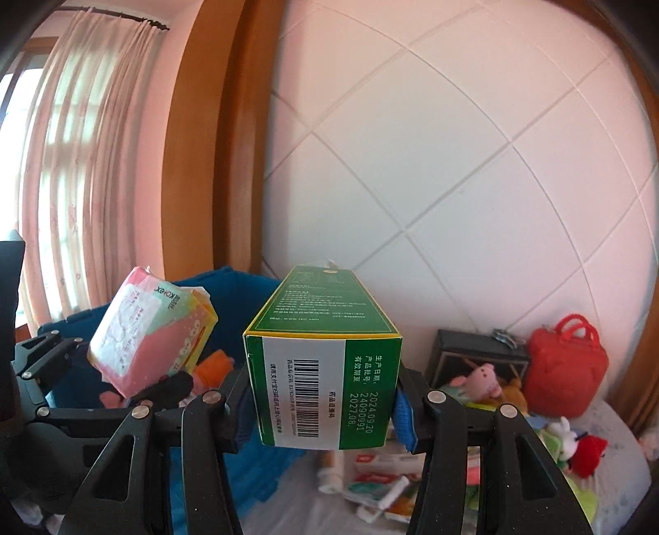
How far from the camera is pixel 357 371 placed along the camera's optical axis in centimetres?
8.3

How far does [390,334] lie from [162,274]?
52.65 inches

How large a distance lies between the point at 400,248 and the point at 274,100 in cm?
64.2

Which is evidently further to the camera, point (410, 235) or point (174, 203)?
point (174, 203)

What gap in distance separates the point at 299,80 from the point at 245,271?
656 millimetres

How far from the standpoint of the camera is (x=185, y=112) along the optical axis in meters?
0.645

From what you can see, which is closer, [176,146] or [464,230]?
[464,230]

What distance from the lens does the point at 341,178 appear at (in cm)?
68.3

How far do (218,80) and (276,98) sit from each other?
21.2 centimetres

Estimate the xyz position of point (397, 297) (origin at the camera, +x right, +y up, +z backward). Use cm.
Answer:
(20.5, -4.8, -70.5)

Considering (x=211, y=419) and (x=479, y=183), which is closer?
(x=211, y=419)

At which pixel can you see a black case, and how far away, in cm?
(473,358), 53.3 cm

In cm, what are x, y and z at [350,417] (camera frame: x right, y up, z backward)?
(0.9, -5.3, -8.7)

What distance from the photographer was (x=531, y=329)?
56.7 centimetres

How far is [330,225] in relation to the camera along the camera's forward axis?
2.388 ft

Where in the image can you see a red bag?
(564,366)

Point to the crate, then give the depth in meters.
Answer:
(231, 288), 0.676 meters

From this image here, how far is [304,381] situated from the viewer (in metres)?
0.084

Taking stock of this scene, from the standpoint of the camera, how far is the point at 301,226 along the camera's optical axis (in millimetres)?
762

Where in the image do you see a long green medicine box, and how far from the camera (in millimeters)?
(325, 361), 82 millimeters

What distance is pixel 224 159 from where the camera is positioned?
0.673m
